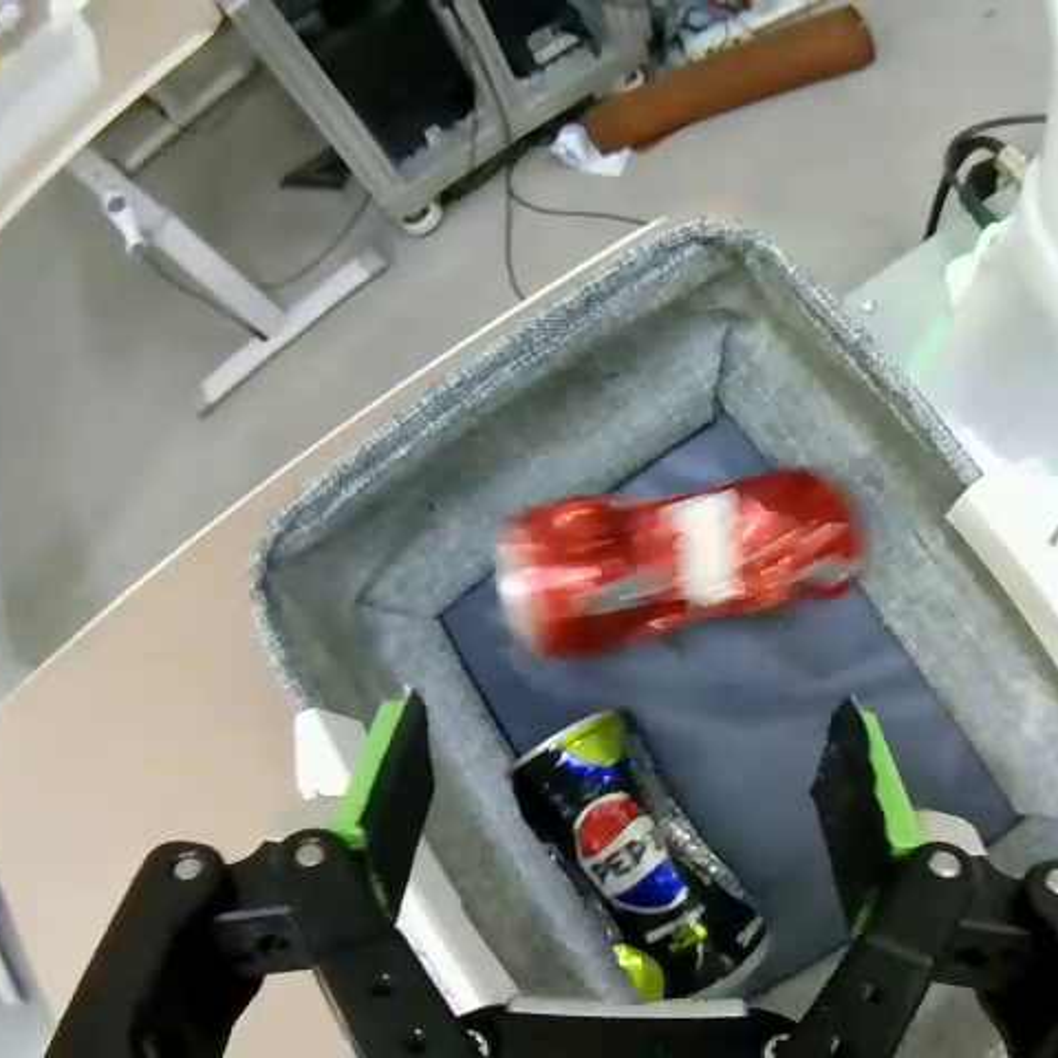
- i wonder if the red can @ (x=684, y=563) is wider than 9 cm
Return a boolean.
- False
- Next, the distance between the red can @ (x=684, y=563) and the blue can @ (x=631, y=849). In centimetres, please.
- 10.2 cm
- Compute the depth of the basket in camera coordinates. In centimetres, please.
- 30.8 cm
